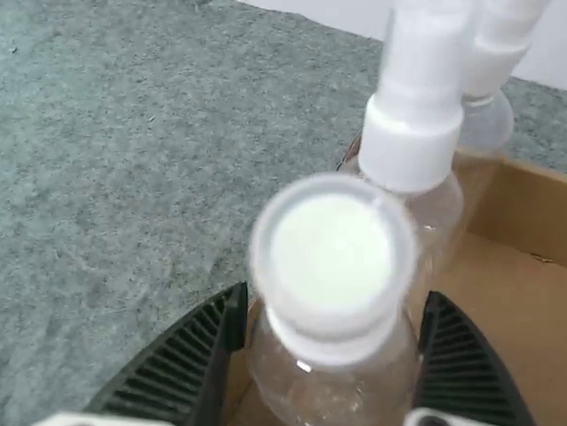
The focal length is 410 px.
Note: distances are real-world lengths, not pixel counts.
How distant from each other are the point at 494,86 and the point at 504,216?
0.334ft

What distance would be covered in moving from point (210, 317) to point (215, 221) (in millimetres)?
139

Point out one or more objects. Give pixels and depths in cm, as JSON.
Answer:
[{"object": "upright held bottle", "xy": [327, 399], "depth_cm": 10.1}]

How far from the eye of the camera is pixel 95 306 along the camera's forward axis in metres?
0.212

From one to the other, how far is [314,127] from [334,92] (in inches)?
1.59

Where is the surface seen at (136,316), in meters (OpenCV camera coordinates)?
(-0.073, 0.051, 0.208)

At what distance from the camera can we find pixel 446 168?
10.7 cm

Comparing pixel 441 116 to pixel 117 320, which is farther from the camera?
pixel 117 320

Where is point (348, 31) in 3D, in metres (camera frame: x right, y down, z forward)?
(0.056, -0.154, 0.354)

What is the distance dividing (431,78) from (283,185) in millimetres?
168

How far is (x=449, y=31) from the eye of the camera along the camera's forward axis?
0.085 meters

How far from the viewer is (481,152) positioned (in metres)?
0.144

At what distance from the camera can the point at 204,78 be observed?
32.3cm

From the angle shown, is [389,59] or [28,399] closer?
[389,59]

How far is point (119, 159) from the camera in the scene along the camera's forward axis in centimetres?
27.5

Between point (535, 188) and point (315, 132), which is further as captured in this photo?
point (315, 132)

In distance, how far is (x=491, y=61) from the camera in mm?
114

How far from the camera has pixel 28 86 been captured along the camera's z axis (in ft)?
1.087
